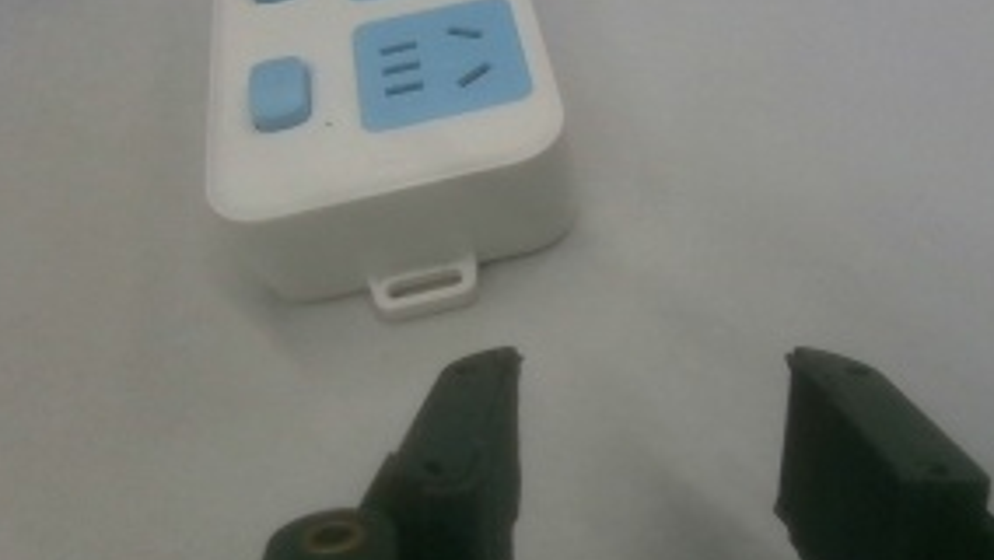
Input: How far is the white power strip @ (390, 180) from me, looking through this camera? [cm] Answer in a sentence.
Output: Seen from the camera, the white power strip @ (390, 180) lies at a depth of 14.1 centimeters.
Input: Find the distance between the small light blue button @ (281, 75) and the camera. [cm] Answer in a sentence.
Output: The small light blue button @ (281, 75) appears at a camera distance of 15.5 centimeters.
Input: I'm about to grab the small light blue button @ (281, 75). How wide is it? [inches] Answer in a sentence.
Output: Edge to edge, the small light blue button @ (281, 75) spans 0.5 inches.
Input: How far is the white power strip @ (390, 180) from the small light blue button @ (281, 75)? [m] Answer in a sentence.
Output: In the real scene, the white power strip @ (390, 180) and the small light blue button @ (281, 75) are separated by 0.038 meters, point to point.
